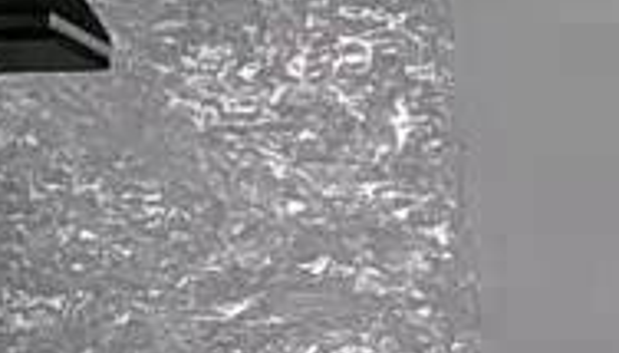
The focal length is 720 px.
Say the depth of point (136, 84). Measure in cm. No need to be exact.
23 cm

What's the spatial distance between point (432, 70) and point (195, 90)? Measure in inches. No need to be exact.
3 in

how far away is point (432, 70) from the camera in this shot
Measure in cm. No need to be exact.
24 cm

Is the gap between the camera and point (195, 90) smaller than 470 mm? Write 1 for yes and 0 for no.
1

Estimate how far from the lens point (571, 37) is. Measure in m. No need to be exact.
0.33 m

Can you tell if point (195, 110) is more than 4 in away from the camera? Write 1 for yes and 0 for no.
1

